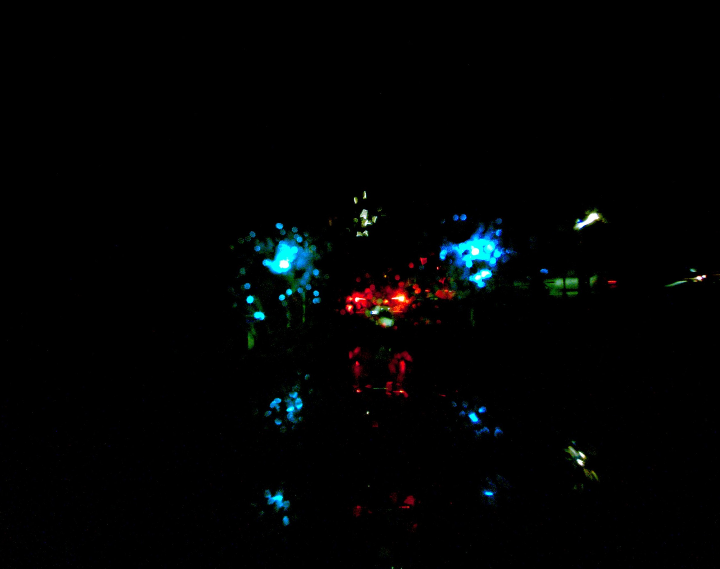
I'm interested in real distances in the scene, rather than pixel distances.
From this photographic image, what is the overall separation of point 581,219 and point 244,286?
30.3m

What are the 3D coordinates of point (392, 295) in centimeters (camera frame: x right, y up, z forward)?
(87, -39, 842)

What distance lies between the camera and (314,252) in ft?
102

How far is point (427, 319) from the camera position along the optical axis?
1239 centimetres

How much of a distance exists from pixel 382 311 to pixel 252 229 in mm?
17242

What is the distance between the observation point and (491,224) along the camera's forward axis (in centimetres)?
834

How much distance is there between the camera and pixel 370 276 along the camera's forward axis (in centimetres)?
3083

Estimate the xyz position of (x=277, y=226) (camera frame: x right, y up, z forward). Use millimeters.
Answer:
(-6149, 3888, 18883)

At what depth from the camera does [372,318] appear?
8.41m

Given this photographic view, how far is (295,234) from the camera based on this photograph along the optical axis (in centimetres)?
3156

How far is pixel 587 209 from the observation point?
1515cm

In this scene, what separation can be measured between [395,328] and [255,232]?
17.5 m

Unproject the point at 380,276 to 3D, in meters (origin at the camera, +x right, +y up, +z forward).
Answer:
(1.82, 0.72, 30.69)

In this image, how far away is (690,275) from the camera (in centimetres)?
3164

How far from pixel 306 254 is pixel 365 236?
7.18m

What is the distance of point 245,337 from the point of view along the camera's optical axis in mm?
7540
